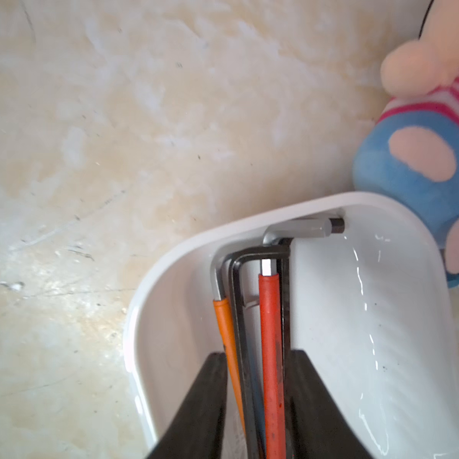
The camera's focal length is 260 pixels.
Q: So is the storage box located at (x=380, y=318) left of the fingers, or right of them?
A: right
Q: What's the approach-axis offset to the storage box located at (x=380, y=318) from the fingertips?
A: ~8.0 centimeters
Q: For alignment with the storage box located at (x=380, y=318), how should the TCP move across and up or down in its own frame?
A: 8.9 centimeters right, 5.1 centimeters down
